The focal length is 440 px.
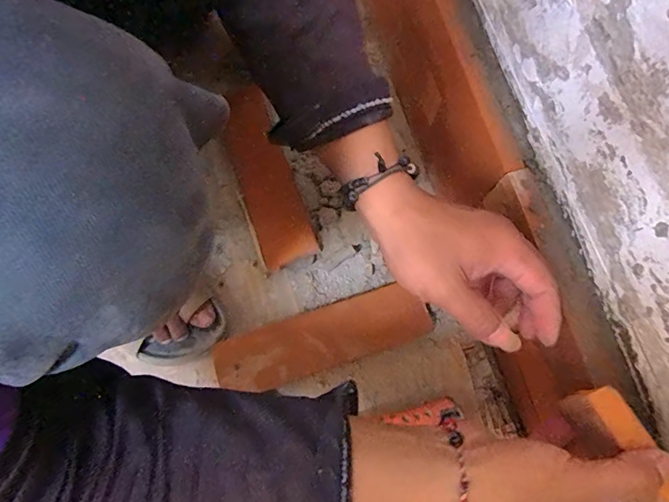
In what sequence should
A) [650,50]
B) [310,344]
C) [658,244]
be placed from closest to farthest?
[650,50] < [658,244] < [310,344]

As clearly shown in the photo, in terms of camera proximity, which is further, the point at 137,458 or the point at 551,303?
the point at 551,303

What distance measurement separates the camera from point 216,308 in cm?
48.3

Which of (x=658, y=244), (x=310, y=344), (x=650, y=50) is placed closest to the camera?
(x=650, y=50)

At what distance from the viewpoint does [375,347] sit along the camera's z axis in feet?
1.49

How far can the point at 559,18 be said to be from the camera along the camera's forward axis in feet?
0.92

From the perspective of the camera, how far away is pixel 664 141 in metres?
0.23

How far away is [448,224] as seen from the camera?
268mm

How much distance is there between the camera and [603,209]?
28.6cm

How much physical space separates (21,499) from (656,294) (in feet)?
1.20

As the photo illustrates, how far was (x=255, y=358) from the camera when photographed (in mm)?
448

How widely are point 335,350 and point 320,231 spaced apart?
0.14 metres

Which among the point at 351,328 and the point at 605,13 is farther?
the point at 351,328

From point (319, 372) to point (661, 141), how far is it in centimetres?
33.8

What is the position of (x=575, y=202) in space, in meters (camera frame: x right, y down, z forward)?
(0.174, -0.035, 0.315)

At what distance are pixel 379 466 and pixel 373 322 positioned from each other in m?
0.22

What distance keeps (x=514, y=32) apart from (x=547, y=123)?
75 millimetres

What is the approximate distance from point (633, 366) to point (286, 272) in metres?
0.34

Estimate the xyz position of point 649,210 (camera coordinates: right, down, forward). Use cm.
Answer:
(18.0, -2.3, 25.0)

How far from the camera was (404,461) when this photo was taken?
248 mm

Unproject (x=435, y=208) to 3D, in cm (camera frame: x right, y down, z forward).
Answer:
(6.4, -2.7, 27.5)

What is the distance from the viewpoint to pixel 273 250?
50.1cm
